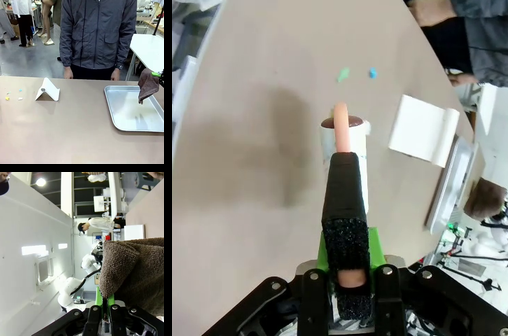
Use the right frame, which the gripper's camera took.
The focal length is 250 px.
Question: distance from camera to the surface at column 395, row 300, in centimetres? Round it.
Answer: Approx. 8 centimetres

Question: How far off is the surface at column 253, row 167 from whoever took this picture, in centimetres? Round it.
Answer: Approx. 25 centimetres

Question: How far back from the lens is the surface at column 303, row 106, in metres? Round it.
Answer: Approx. 0.27 metres

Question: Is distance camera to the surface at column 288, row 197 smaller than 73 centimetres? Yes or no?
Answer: Yes

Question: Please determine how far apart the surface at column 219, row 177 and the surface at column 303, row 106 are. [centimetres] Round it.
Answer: Approx. 12 centimetres

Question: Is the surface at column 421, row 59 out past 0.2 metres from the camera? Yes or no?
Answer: Yes

